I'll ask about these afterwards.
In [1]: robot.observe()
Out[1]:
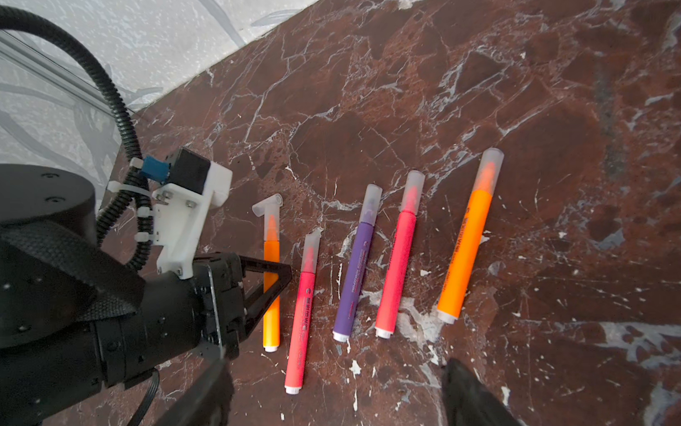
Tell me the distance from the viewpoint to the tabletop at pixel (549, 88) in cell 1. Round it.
Around 24cm
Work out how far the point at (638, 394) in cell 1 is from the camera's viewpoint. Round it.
Around 16cm
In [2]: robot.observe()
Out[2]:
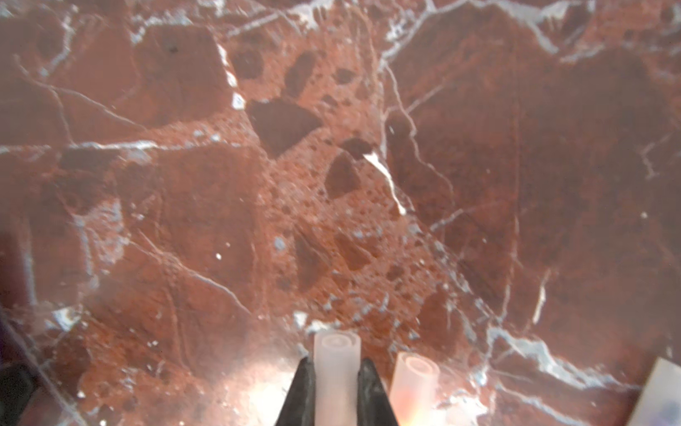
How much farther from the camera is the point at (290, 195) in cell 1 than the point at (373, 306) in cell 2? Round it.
22cm
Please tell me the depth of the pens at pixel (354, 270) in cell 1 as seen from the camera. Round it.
Around 25cm
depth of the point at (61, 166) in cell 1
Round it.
Around 59cm
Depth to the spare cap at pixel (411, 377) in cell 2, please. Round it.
Around 11cm
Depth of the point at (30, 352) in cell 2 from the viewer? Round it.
Around 13cm
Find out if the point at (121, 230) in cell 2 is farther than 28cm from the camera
No
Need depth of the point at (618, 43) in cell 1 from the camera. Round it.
Around 23cm
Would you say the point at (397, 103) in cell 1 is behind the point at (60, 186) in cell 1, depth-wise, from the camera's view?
Yes
